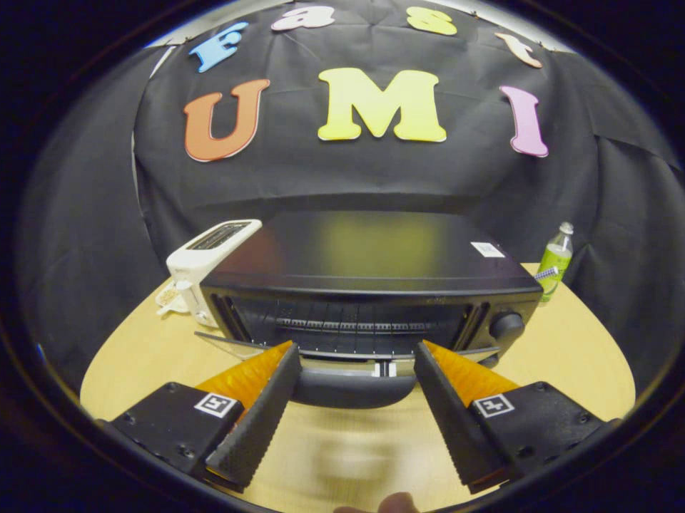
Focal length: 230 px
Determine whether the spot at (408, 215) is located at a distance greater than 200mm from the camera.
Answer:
Yep.
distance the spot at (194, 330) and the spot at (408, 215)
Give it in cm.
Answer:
Roughly 45.9cm in a straight line.
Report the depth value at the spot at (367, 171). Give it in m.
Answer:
0.570m or so.
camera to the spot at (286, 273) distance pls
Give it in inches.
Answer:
Around 7.8in.
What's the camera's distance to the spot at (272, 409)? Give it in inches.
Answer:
I'd estimate 3.2in.
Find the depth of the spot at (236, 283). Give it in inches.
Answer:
Around 7.3in.
